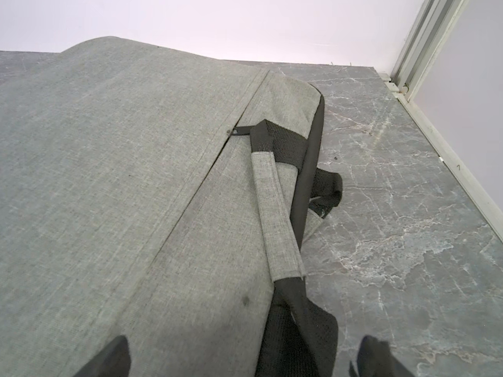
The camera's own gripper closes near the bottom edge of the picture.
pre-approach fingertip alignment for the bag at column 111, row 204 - left by 8 cm and up by 2 cm
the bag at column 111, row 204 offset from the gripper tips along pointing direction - 8 cm
